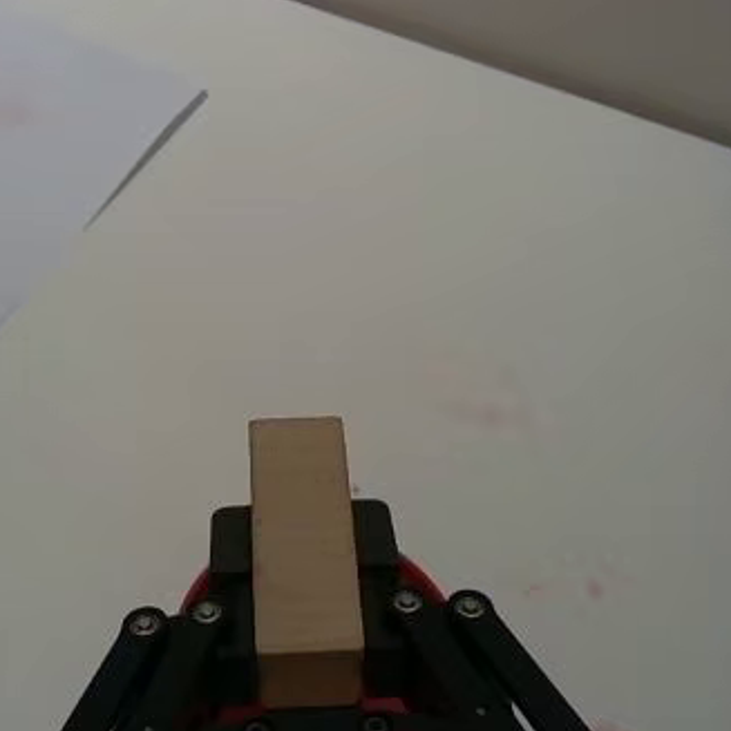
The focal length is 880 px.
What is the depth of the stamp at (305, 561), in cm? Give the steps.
True span ~ 1.8 cm
Endpoints: (251, 564), (356, 559)
Span in pixels = sqrt((356 - 251)**2 + (564 - 559)**2) = 105 px
Depth = focal length * true span / span in pixels = 880 * 1.8 / 105 = 15.1 cm
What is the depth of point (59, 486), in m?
0.23
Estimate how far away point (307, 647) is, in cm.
13.9
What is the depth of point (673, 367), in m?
0.29
